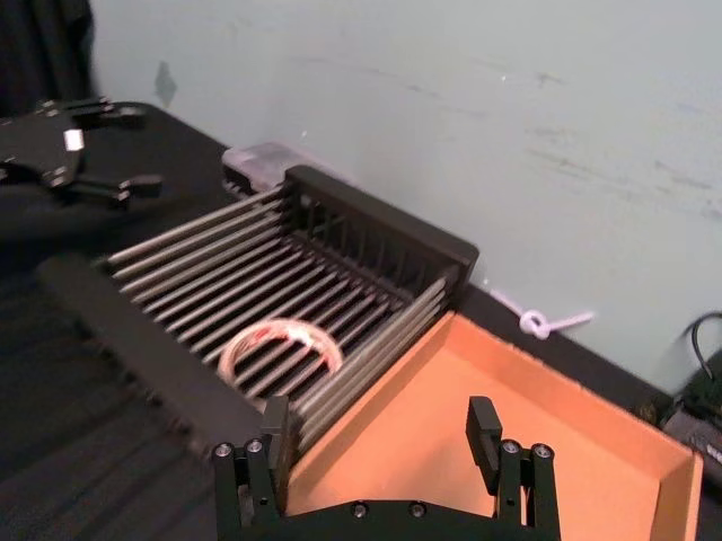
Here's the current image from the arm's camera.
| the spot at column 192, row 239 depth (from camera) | 38.7 centimetres |
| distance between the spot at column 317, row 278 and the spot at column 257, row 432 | 24.5 centimetres |
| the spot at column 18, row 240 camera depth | 45.1 centimetres |
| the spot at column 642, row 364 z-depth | 40.1 centimetres |
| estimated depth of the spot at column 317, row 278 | 45.3 centimetres |
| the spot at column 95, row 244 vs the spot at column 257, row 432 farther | the spot at column 95, row 244 |
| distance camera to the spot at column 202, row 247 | 41.4 centimetres |
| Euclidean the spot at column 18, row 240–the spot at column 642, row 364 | 62.1 centimetres |
